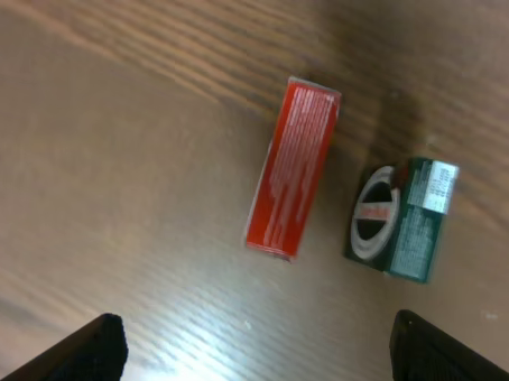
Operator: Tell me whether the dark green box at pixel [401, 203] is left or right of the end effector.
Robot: Right.
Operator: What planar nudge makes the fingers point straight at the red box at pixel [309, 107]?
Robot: Right: 3.0 centimetres, up: 3.6 centimetres.
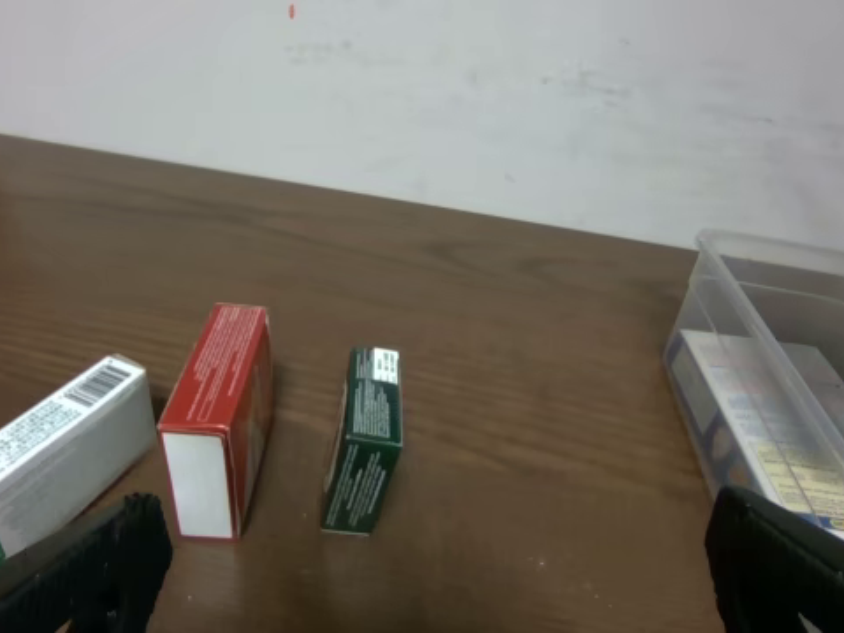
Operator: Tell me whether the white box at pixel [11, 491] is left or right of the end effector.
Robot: Left.
